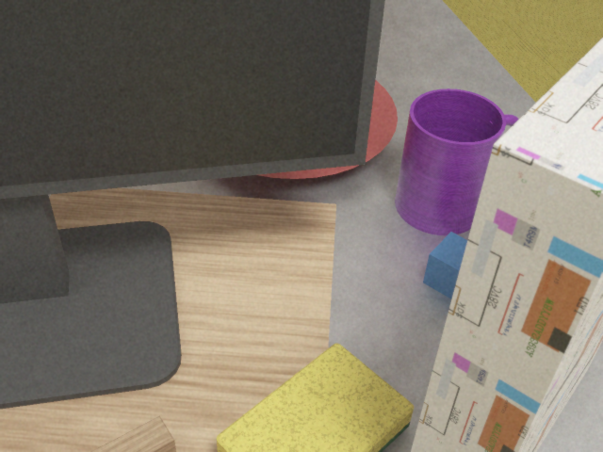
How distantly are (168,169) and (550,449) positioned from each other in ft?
1.064

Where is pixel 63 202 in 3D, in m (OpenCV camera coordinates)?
(-0.215, -0.021, 0.666)

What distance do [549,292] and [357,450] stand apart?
0.753ft

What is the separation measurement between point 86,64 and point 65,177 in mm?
87

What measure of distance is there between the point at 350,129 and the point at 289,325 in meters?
0.166

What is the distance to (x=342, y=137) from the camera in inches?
19.85

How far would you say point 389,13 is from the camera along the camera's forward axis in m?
0.953

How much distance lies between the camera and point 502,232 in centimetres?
28.3

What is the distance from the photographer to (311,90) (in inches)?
18.64

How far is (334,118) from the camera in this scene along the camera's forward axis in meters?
0.492

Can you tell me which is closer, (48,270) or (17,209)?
(17,209)

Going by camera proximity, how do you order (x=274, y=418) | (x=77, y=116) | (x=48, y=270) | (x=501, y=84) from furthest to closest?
(x=501, y=84) → (x=48, y=270) → (x=274, y=418) → (x=77, y=116)

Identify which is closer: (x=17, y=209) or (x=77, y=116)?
(x=77, y=116)

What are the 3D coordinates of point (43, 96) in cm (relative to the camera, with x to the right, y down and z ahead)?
(-15.4, -7.7, 44.0)

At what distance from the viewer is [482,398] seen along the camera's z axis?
34.6 cm

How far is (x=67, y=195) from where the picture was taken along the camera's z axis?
0.674 meters

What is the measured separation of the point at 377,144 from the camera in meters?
0.716

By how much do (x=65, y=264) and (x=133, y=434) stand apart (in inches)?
6.48

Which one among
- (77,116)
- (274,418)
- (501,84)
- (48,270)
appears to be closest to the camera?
(77,116)

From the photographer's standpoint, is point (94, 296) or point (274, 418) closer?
point (274, 418)

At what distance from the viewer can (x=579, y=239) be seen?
26.2cm

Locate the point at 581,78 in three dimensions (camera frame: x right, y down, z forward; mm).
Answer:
(113, -59, 296)

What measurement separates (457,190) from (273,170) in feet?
0.605
